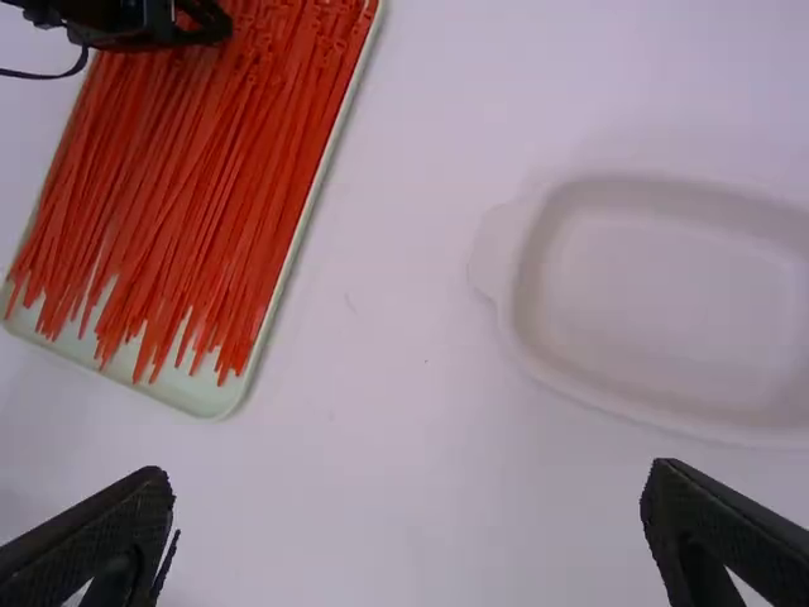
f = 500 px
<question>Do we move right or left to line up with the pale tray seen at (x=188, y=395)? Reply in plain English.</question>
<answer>My answer: left.</answer>
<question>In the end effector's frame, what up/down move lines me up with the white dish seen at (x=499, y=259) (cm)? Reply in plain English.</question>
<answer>It's 3.3 cm down in the gripper's frame.</answer>
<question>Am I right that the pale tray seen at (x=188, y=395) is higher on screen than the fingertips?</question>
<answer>Yes.</answer>
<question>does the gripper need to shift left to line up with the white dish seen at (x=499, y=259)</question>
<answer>no</answer>
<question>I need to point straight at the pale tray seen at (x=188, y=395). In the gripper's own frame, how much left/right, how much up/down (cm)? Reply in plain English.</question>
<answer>Move the gripper 17.2 cm left and 15.7 cm down.</answer>
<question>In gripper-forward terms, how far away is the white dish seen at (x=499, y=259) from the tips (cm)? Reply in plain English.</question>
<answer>Approximately 21.8 cm.</answer>
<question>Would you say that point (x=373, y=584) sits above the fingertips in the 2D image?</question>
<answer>No.</answer>
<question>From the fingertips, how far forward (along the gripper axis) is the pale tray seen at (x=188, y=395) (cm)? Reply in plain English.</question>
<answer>It's 24.8 cm.</answer>
